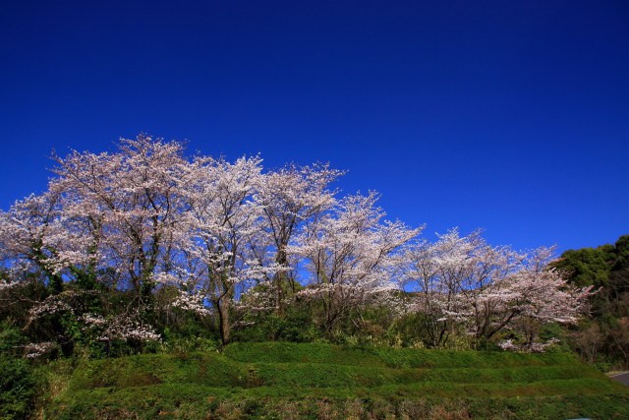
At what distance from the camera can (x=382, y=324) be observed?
62.1 ft

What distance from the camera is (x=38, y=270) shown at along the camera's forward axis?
14375mm

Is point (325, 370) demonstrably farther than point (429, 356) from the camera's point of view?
No

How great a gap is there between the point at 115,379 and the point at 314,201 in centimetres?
1003

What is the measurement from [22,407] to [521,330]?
2074cm

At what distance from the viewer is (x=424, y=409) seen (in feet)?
31.8

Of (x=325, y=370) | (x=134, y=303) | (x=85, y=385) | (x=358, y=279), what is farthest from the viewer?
(x=358, y=279)

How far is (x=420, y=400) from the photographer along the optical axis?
995 centimetres

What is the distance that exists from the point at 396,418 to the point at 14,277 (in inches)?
539

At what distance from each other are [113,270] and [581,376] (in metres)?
17.2

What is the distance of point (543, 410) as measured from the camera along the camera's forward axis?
10.6 metres

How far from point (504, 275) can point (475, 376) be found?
314 inches

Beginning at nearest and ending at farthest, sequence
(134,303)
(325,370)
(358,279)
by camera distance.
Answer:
1. (325,370)
2. (134,303)
3. (358,279)

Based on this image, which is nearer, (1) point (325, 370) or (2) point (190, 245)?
(1) point (325, 370)

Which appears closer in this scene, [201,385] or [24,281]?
[201,385]

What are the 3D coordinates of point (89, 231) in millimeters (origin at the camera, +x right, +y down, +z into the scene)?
(-7799, 751, 14000)

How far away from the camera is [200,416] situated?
7.98 m

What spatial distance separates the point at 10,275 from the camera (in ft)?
45.3

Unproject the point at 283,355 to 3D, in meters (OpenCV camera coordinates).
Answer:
(-0.90, 4.23, 11.71)

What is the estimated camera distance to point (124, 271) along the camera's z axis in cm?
1330

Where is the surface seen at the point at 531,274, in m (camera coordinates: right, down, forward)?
(10.42, 3.12, 19.38)

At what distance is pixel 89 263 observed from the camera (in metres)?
12.8

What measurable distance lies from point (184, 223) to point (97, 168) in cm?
322
